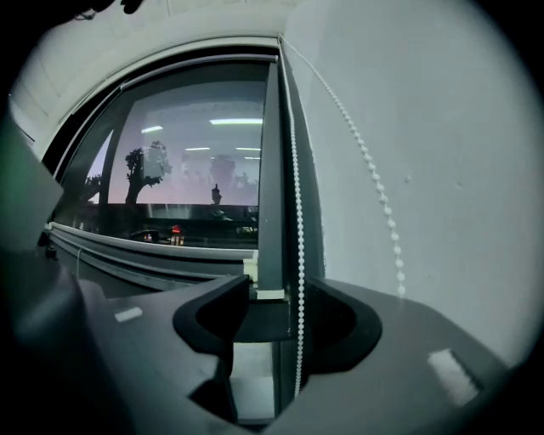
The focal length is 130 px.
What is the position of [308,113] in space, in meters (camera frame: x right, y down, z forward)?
(0.055, -0.165, 0.174)

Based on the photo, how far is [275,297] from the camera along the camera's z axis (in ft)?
0.445

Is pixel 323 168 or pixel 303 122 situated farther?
pixel 303 122

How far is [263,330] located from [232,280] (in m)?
0.121

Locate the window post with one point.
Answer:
(270, 171)

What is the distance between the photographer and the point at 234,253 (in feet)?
0.501

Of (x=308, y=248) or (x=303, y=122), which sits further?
(x=303, y=122)

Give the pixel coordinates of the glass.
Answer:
[196, 179]

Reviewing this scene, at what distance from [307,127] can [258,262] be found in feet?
0.687

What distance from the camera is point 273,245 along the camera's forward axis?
153 mm

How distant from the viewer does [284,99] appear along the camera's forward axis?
0.226 m

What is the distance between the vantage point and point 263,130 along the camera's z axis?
0.662 feet

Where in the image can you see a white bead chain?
(299, 214)

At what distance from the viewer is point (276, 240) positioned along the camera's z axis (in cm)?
15.4

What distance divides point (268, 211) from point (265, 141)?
12.2cm

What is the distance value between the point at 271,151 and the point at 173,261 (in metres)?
0.212

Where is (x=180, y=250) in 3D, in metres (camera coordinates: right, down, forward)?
(-0.124, 0.047, 0.145)

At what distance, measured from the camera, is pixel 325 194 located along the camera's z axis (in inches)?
5.28

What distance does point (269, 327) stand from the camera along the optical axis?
0.457 ft
